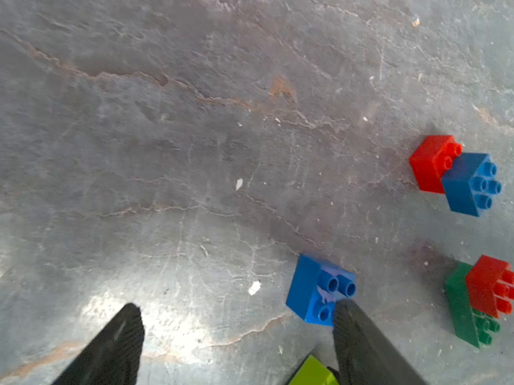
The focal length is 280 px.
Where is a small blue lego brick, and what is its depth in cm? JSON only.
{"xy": [470, 184], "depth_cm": 19.9}
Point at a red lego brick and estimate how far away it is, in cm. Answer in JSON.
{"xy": [439, 149], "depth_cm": 21.6}
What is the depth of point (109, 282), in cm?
13.2
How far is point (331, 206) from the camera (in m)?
0.192
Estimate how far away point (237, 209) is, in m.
0.160
